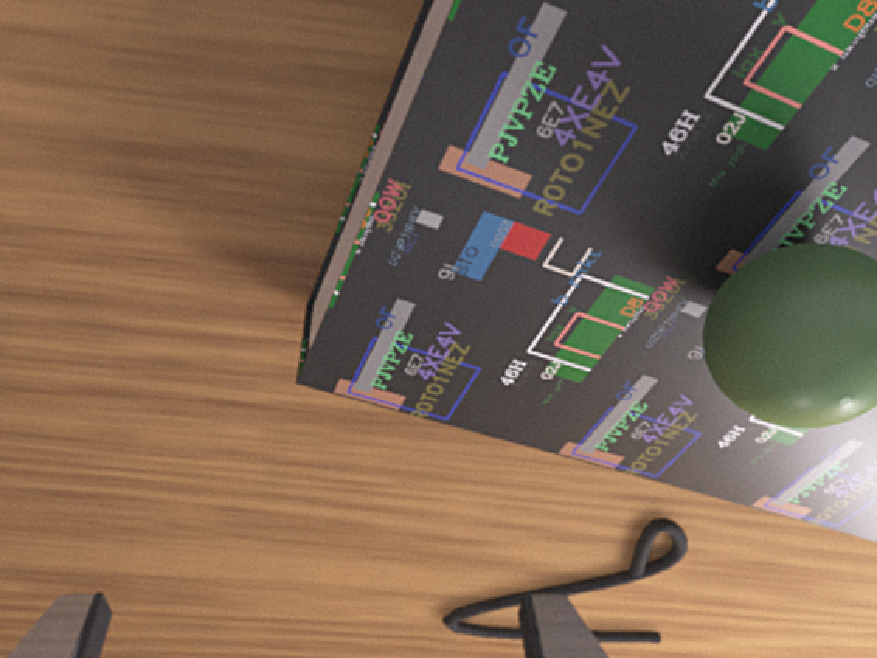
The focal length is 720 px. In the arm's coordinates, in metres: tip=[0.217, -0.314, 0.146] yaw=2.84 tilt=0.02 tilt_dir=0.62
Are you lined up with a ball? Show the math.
Ball: at (811, 335)
Going straight down, the gripper lands at: (338, 291)
Gap right in the image ≈ 0.094 m
Gap up in the image ≈ 0.015 m (measured in the arm's xy plane; from this camera angle, the point appears below the landing spot)
Image right, in the arm's axes = (cos(yaw), sin(yaw)) = (cos(2.84), sin(2.84)) = (-0.955, 0.297)
Image up, in the arm's axes = (-sin(yaw), cos(yaw)) = (-0.297, -0.955)
Move = gap right * image right + gap up * image up = 0.094 * (-0.955, 0.297) + 0.015 * (-0.297, -0.955) = (-0.094, 0.014) m
New position = tip + move = (0.217, -0.314) + (-0.094, 0.014) = (0.123, -0.300) m
Distance to move = sqrt((-0.094)^2 + 0.014^2) = 0.095 m
Lined up (within 0.02 m)? 0.095 >= 0.02, so no
